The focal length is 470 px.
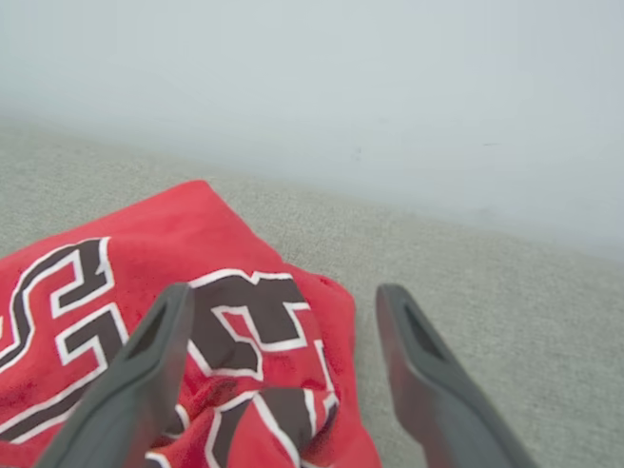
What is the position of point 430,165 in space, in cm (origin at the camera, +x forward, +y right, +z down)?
(44.4, 10.8, -6.3)

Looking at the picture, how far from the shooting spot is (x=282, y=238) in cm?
27.4

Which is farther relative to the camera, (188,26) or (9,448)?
(188,26)

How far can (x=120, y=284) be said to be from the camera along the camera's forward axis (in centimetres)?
15.8

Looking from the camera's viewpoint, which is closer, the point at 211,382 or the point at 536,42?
the point at 211,382

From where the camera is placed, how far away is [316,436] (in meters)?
0.143

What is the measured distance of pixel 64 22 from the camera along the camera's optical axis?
44.8cm

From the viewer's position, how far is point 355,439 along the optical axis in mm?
152

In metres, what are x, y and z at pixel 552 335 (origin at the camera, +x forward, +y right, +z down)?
(0.239, 0.121, 0.051)

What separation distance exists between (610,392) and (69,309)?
0.233 meters

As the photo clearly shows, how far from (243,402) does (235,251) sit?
6.2 centimetres

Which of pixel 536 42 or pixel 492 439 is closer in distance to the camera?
pixel 492 439

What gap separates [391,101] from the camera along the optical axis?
41.7cm

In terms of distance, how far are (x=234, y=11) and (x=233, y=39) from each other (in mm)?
23

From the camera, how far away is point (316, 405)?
146mm

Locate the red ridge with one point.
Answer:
[291,465]

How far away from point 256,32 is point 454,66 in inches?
6.55

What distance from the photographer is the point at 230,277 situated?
165mm
